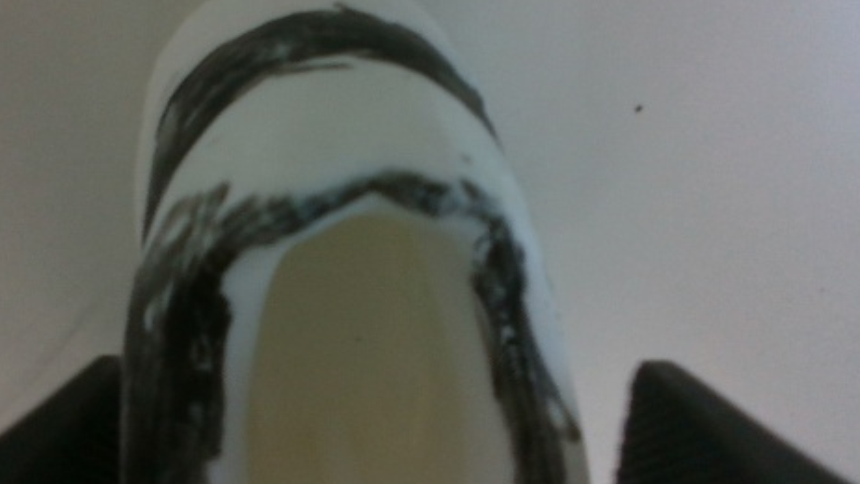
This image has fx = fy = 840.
Quick one: fingertip distance to the shoe?

around 1.1 inches

